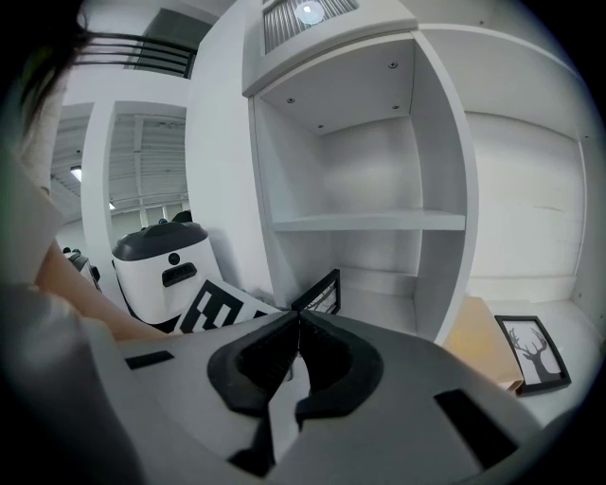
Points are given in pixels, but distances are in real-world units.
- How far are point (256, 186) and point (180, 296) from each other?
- Somewhere around 66.9 centimeters.
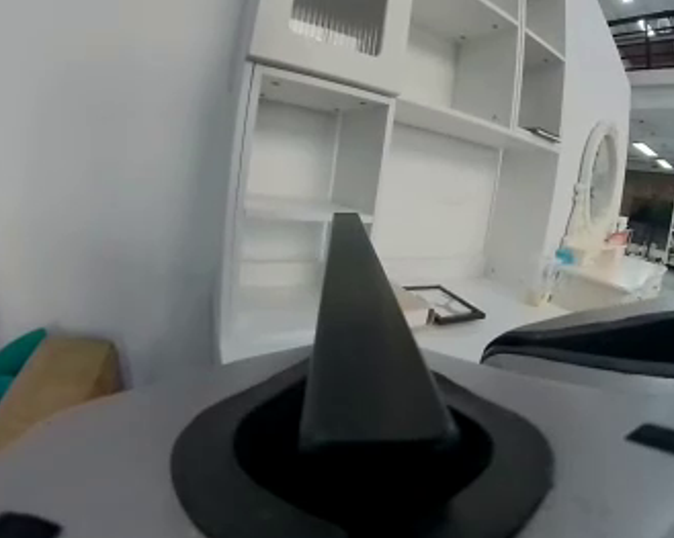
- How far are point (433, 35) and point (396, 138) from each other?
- Somewhere around 36.6 centimeters.
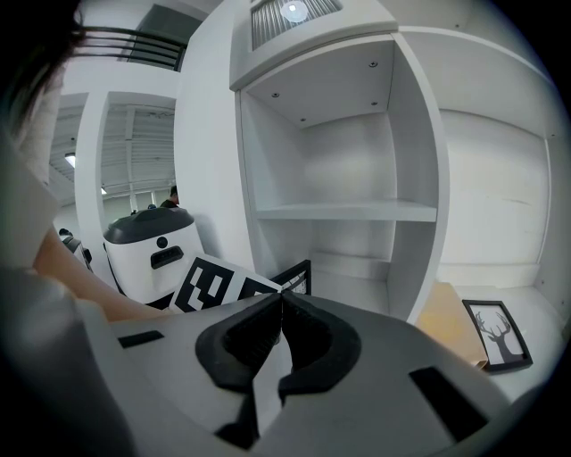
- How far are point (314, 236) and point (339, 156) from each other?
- Somewhere around 26.5 centimeters.
